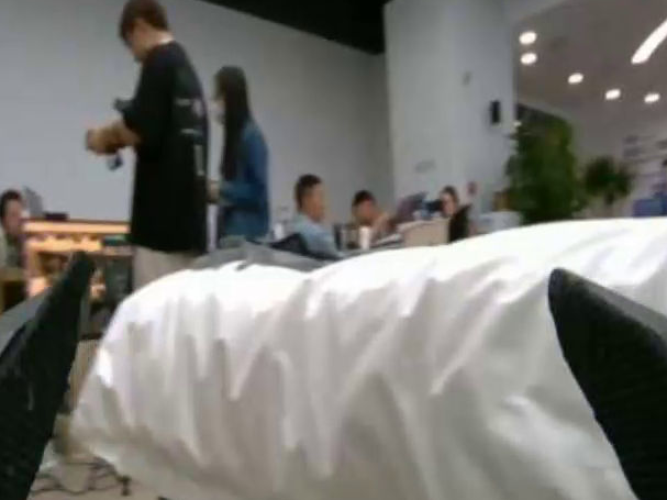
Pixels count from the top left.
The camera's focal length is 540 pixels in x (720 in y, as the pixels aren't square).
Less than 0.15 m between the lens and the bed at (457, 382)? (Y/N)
N.

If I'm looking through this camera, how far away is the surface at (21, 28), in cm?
Maybe 423.2 cm.

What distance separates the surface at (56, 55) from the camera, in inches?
Looks like 171.6 in.

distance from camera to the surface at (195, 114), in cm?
Roughly 208.5 cm.

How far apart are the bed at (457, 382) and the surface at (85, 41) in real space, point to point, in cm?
Around 489.8 cm.

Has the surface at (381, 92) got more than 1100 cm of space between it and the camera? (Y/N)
N.

